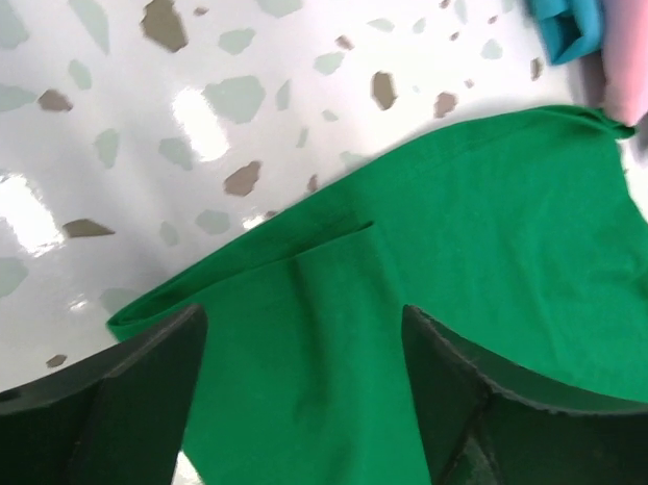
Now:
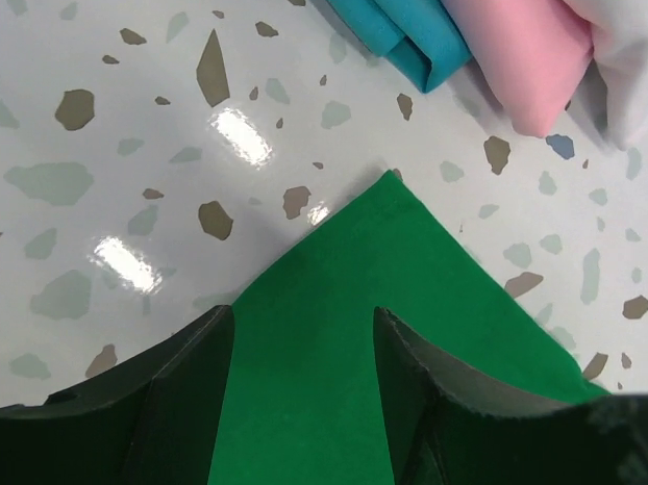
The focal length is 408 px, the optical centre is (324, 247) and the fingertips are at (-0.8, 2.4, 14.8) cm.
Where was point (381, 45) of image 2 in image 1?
[550, 8]
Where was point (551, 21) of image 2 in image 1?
out of view
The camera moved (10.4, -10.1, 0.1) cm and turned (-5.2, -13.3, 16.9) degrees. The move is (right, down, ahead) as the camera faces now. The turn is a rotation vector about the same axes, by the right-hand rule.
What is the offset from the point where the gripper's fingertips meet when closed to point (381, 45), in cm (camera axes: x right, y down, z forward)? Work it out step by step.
Same point in image 1: (550, 8)
Lens distortion: small
With the camera's turn undone = (550, 8) rotated by (5.2, 13.3, -16.9) degrees = (605, -176)
Shift in x = 605 - 381 = 224 px
Pixels from centre = 605 - 324 = 281 px
Depth = (focal length × move right - pixels from centre × move ahead) / shift = (408 × 10.4 - 281 × 0.1) / 224 = (4243.2 - 28.1) / 224 = 4215.1 / 224 = 18.8 cm
Right of the camera ≈ 2.7 cm
Down from the camera ≈ -9.5 cm
Offset = (right, down, depth) - fingertips = (2.7, -9.5, 18.8) - (-0.8, 2.4, 14.8) = (3.5, -11.9, 4.0) cm
Between the fingers? no
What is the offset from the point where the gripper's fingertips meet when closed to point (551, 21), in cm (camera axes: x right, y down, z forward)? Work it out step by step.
Same point in image 1: out of view, so can't triangulate
Estimated depth ≈ 16.6 cm
Right of the camera ≈ 9.4 cm
Down from the camera ≈ -9.4 cm
Offset = (right, down, depth) - fingertips = (9.4, -9.4, 16.6) - (-0.8, 2.4, 14.8) = (10.2, -11.8, 1.8) cm
Between the fingers? no
